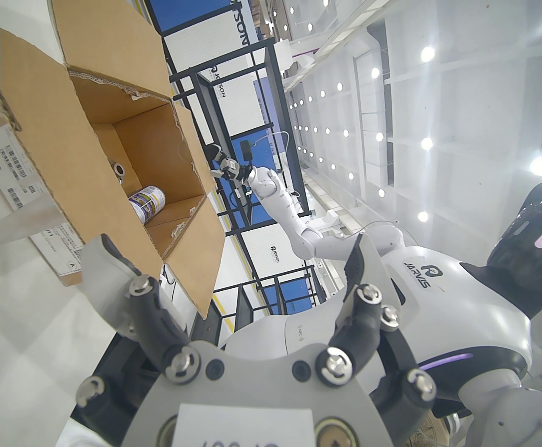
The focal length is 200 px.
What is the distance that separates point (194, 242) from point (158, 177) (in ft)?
0.82

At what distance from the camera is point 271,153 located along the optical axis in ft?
9.85

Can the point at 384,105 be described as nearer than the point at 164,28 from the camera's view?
No

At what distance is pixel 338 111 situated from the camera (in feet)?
18.00

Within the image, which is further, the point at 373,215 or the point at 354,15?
the point at 373,215

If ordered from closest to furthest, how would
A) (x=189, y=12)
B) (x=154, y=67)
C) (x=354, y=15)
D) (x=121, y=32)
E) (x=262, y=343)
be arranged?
(x=121, y=32)
(x=154, y=67)
(x=262, y=343)
(x=189, y=12)
(x=354, y=15)

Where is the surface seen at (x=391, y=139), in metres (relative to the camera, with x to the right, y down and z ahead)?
(2.996, -1.974, 4.458)

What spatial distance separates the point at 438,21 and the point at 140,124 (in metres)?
5.16

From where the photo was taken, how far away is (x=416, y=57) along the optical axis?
3.44m

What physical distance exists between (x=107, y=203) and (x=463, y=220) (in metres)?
5.43

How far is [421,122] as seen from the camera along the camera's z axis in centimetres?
381.8

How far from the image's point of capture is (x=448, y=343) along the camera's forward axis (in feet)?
0.95

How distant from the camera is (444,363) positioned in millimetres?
280

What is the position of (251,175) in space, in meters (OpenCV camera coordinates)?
(-0.026, -0.184, 0.719)

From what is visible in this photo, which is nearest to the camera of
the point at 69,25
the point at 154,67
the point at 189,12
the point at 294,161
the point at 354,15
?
the point at 69,25

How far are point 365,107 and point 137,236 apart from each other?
6013mm

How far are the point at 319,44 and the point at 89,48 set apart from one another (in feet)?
19.59

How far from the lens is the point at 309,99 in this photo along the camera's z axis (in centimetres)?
621.7

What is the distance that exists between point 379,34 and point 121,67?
5.87 meters

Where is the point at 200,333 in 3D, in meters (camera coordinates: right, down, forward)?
(-0.480, 0.873, 1.636)

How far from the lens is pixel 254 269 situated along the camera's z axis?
374.5 cm

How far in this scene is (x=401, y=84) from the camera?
3.88 m

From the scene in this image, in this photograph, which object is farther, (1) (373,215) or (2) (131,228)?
(1) (373,215)
